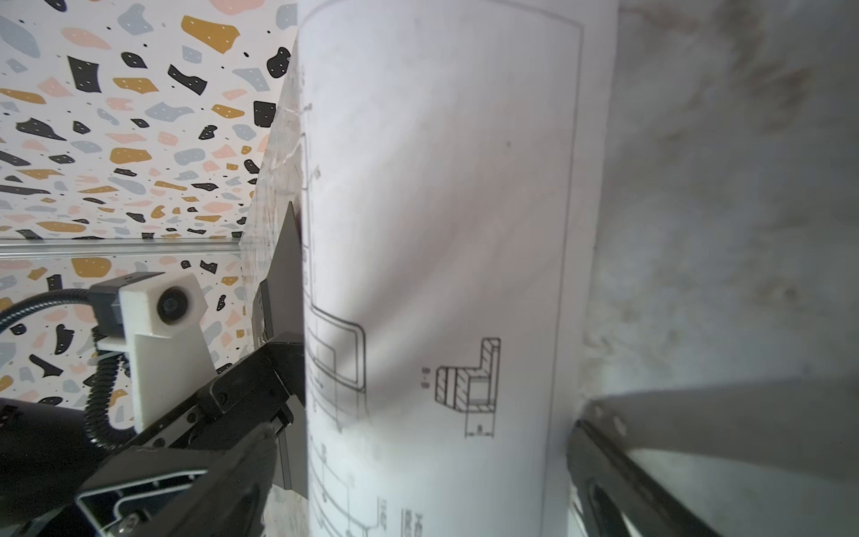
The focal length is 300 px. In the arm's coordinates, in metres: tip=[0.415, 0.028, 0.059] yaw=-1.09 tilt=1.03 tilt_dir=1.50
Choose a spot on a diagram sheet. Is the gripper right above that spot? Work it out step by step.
Diagram sheet: pixel (442, 233)
Where the gripper would land: (505, 401)
Offset right in the picture: about 0.014 m, after correcting for the viewing angle (in raw pixels, the point is left of the landing spot)
Offset up in the picture: about 0.058 m
Picture right, in the arm's axes = (cos(yaw), sin(yaw)) = (cos(-1.09), sin(-1.09)) = (0.462, -0.887)
Picture up, in the arm's axes = (-sin(yaw), cos(yaw)) = (0.887, 0.462)
Move = offset right * picture right + offset up * picture up = 0.014 * (0.462, -0.887) + 0.058 * (0.887, 0.462) = (0.058, 0.014) m
Goal = tip + move = (0.415, 0.028) + (0.058, 0.014) = (0.473, 0.042) m
Distance to move = sqrt(0.058^2 + 0.014^2) = 0.060 m
Lined up (within 0.02 m)? 0.060 >= 0.02, so no
